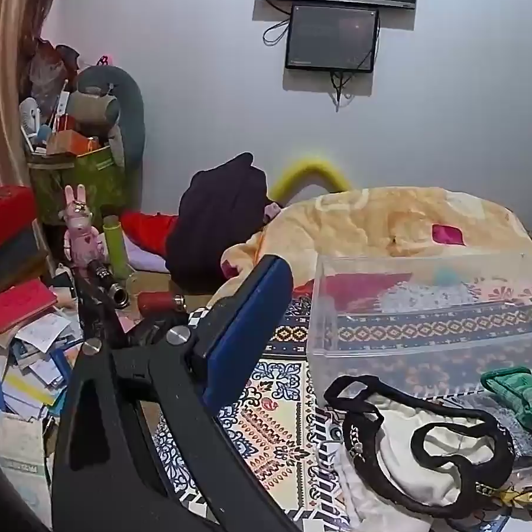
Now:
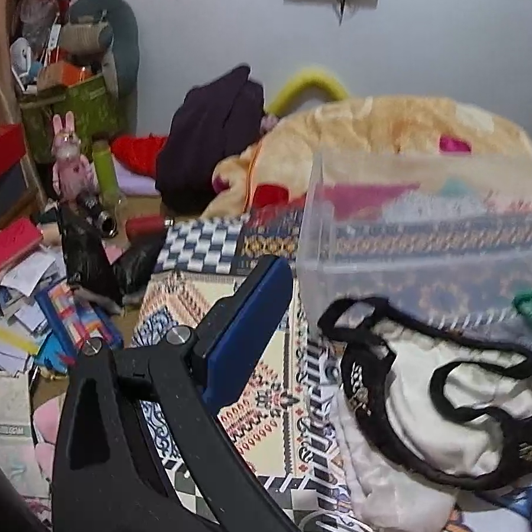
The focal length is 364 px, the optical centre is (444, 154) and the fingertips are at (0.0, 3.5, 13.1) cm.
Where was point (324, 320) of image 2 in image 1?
[329, 393]
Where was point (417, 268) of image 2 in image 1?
[406, 353]
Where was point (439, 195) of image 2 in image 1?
[429, 285]
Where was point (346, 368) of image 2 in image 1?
[346, 429]
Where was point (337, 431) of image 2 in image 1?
[340, 476]
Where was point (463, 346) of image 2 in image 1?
[438, 413]
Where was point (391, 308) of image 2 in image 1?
[383, 385]
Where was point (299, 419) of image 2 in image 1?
[309, 467]
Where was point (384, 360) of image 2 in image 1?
[375, 422]
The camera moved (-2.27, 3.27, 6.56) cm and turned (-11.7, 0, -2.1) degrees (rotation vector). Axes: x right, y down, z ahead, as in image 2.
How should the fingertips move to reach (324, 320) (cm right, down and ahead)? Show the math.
In image 1: (329, 393)
Lens distortion: too large to triangulate
Depth by eye: about 19.9 cm
Right of the camera: about -7.4 cm
Down from the camera: about 10.2 cm
Offset = (right, down, depth) - fingertips = (-7.4, 10.2, 19.9) - (0.0, 3.5, 13.1) = (-7.4, 6.7, 6.8) cm
Is that point where the fingertips would close? no
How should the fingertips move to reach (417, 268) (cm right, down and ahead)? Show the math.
In image 1: (406, 353)
Lens distortion: too large to triangulate
Depth by eye: about 21.7 cm
Right of the camera: about -1.7 cm
Down from the camera: about 7.0 cm
Offset = (right, down, depth) - fingertips = (-1.7, 7.0, 21.7) - (0.0, 3.5, 13.1) = (-1.7, 3.5, 8.6) cm
Is that point where the fingertips would close? no
